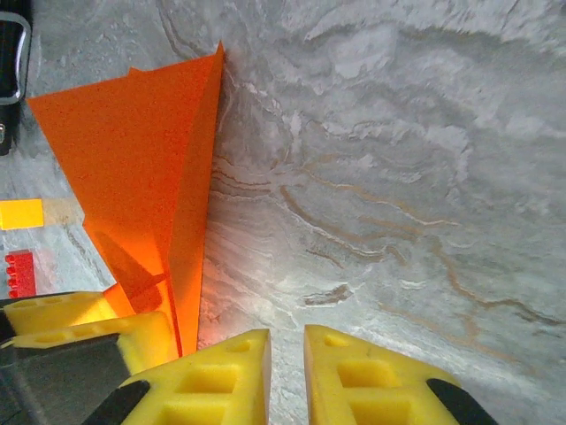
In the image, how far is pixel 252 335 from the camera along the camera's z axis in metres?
0.085

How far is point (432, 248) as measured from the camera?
11.1cm

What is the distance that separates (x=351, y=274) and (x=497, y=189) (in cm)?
5.8

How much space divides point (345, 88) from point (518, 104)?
5.6 centimetres

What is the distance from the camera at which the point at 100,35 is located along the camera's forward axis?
0.256 m

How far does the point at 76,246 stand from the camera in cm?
33.2

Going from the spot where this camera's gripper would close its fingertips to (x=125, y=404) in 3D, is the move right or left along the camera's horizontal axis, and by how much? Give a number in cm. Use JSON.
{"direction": "left", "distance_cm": 2.8}

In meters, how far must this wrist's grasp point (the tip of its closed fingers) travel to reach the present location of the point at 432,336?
0.052

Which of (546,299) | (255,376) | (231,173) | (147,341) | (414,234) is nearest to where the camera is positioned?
(255,376)

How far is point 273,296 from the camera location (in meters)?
0.160

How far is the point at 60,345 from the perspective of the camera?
5.01 inches

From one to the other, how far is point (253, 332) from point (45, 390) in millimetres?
88

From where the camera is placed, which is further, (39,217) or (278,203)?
(39,217)

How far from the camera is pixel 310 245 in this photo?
143mm

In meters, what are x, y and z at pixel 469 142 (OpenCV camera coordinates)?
(0.054, -0.021, 0.101)

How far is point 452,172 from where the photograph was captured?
105mm

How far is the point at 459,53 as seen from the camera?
0.100 m

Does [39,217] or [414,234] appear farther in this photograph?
[39,217]

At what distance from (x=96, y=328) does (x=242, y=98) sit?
0.119m

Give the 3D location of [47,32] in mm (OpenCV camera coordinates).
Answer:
(-230, -175, 332)

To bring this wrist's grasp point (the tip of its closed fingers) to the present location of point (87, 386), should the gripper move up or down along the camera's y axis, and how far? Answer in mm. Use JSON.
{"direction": "down", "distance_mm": 30}

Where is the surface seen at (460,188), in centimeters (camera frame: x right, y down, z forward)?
(5.3, -0.7, 10.4)

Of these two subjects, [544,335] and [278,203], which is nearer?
[544,335]

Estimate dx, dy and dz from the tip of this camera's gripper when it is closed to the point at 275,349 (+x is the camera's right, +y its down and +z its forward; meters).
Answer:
(-0.005, 0.029, 0.069)

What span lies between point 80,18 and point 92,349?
274mm

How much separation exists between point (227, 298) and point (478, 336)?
11.9 cm

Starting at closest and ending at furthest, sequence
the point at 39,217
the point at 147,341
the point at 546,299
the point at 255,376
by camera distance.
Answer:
the point at 255,376 < the point at 546,299 < the point at 147,341 < the point at 39,217
